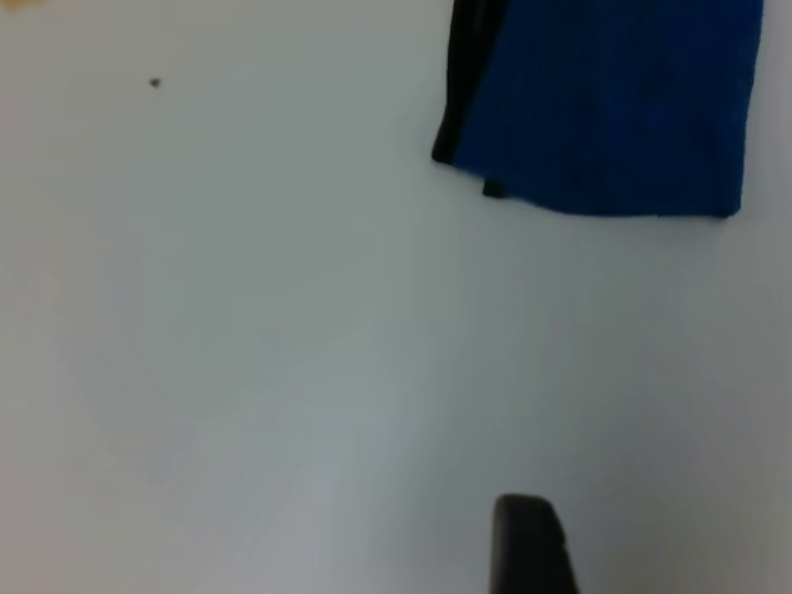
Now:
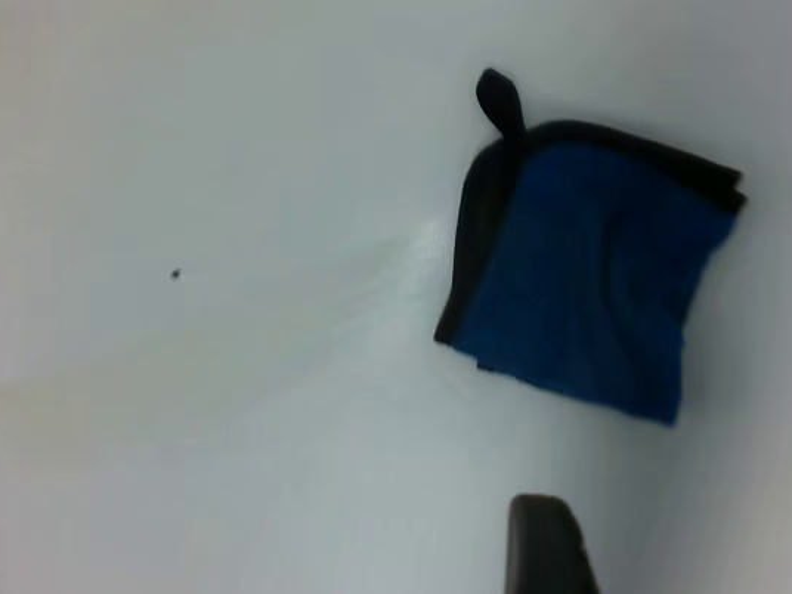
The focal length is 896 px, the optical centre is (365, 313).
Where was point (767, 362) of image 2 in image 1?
out of view
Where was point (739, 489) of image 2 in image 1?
[789, 328]
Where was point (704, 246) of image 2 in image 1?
[741, 37]
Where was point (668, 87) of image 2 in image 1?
out of view
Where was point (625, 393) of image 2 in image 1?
[663, 196]
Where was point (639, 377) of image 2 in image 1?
[678, 174]
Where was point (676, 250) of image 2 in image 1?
[712, 39]
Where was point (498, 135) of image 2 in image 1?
out of view
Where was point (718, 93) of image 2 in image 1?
out of view
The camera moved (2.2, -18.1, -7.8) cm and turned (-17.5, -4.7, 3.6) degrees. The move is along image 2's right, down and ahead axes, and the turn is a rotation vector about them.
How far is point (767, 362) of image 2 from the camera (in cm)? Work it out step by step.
In image 1: out of view, so can't triangulate
Depth ≈ 37.3 cm
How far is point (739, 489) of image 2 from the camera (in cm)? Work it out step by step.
In image 1: (789, 328)
Lens distortion: small
Without the rotation = (789, 328) rotated by (17.5, 4.7, -3.6) degrees = (898, 9)
Shift in y = 9 − 489 = -480 px
Pixels from centre = 9 − 313 = -304 px
Depth = (focal length × move down − pixels from centre × move ahead) ÷ shift = (896 × (-18.1) − (-304) × (-7.8)) ÷ (-480) = (-16217.6 − 2371.2) ÷ (-480) = -18588.8 ÷ (-480) = 38.7 cm
